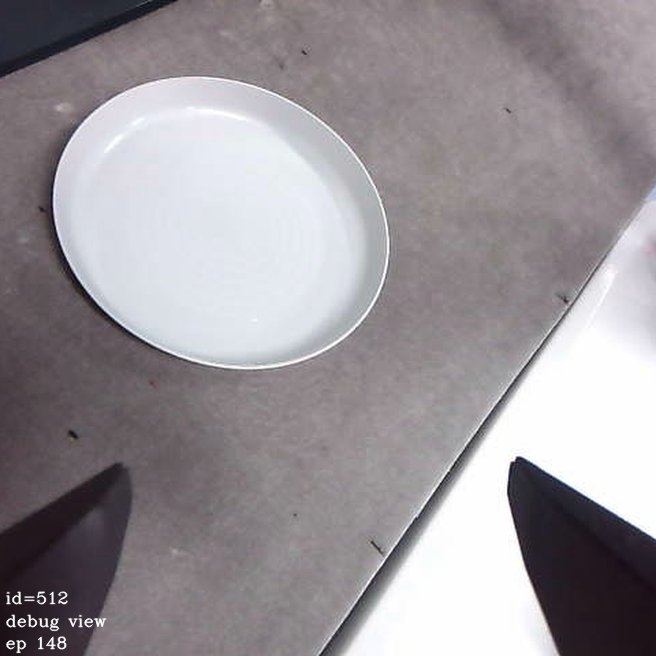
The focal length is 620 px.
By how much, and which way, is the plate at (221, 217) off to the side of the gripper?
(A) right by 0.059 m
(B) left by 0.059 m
(B) left by 0.059 m
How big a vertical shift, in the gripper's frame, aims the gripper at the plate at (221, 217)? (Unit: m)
up by 0.005 m
